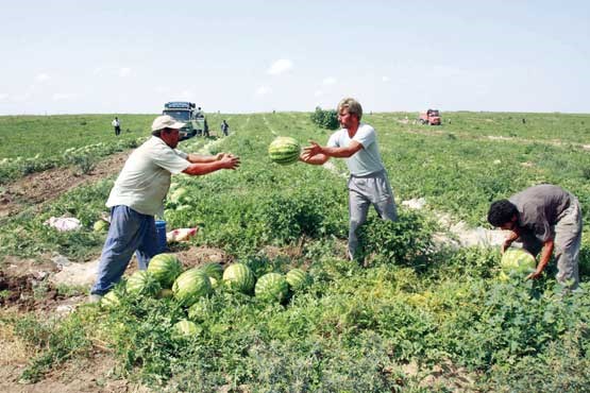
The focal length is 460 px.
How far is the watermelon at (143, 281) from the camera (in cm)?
456.2
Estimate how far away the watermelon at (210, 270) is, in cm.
522.3
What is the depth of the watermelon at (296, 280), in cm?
500.4
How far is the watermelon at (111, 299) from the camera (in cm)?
455.9
